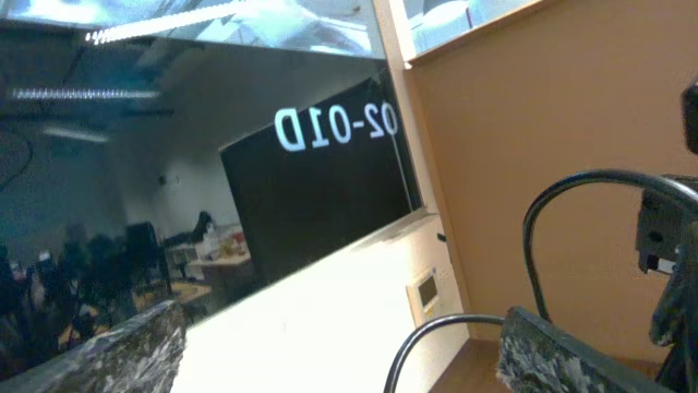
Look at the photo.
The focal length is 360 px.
Q: Guess how far the surface at (654, 82) is from the lens. Measure in centimeters.
A: 64.6cm.
Q: Guess how far the surface at (84, 322) is from the lens. Measure in centimeters.
A: 43.0cm.
Q: Guess how far the surface at (191, 317) is from the lens. Measure in centimeters.
A: 51.6cm.
Q: Guess how far the surface at (440, 223) is from the lens. Measure in centimeters.
A: 99.1cm.
Q: Guess how far the surface at (431, 123) is from the lens. Measure in centimeters.
A: 95.9cm.
Q: Guess how far the surface at (101, 174) is from the lens. Measure in centimeters.
A: 46.1cm.
Q: Is the surface at (630, 246) nearer than 130cm to the camera or not? Answer yes or no.
A: Yes.
